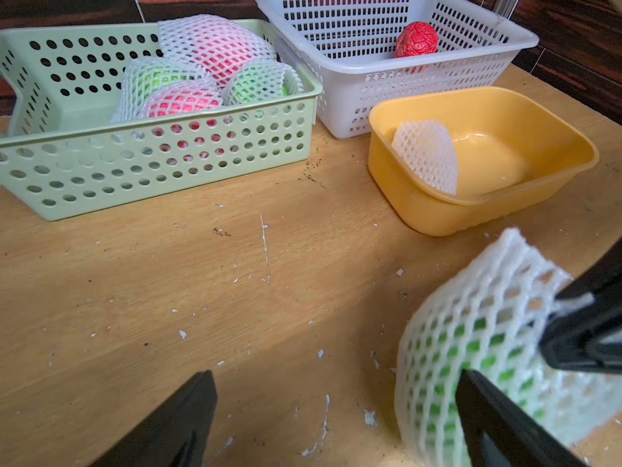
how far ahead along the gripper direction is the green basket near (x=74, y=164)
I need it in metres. 0.152m more.
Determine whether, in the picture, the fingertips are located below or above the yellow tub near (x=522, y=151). In the picture, the fingertips are below the yellow tub near (x=522, y=151).
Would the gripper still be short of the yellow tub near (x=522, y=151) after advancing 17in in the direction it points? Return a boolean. false
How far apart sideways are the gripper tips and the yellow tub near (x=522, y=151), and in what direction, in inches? That's 10.3in right.
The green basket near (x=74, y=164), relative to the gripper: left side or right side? For the green basket near (x=74, y=164), it's left.
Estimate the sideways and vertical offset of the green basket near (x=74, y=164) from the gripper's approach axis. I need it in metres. It's 0.208m left and 0.041m up in the gripper's frame.
